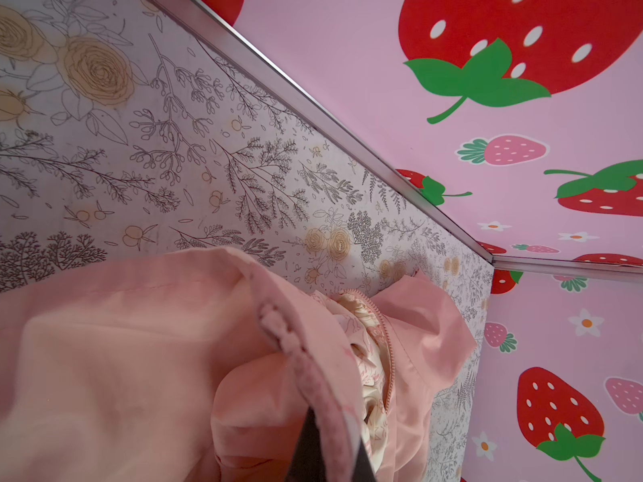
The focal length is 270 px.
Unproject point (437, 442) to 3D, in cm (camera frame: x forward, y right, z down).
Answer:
(57.1, 25.8, 41.7)

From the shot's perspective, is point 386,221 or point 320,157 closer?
point 320,157

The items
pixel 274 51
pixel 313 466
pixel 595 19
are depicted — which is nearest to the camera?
pixel 313 466

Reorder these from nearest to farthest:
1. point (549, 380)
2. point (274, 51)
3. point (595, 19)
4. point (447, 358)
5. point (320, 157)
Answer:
point (595, 19), point (274, 51), point (320, 157), point (447, 358), point (549, 380)

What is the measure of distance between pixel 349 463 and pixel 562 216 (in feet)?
1.901

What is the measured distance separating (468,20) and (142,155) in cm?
26.6

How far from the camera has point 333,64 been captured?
0.917 feet

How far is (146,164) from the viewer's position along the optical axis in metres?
0.215

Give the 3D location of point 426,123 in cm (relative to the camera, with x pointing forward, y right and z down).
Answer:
(32.5, 12.7, -13.1)

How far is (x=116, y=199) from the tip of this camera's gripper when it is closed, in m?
0.206

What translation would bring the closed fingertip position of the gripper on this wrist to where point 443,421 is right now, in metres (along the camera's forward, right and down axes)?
(0.493, 0.275, 0.329)

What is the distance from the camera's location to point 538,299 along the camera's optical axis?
2.315 feet

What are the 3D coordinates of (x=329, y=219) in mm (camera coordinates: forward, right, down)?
(337, 10, -24)

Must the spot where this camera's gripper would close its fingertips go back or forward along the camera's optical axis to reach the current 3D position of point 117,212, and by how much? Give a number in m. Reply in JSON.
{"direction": "forward", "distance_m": 0.113}

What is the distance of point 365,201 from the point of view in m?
0.378

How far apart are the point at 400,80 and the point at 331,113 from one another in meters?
0.090

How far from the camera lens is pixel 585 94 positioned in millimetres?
237

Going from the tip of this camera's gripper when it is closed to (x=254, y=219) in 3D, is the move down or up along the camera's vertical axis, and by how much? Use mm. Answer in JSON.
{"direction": "up", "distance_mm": 74}

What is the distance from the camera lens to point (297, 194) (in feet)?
1.001

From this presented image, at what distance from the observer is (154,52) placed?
0.712 feet

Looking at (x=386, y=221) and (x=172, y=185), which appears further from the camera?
(x=386, y=221)

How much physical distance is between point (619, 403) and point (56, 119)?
3.232ft

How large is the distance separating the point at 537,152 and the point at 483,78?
0.142m

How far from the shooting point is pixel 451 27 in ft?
0.711

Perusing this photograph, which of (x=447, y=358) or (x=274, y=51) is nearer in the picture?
(x=274, y=51)

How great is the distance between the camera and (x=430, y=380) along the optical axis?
34.9 centimetres

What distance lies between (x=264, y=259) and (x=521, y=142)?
32.2 cm
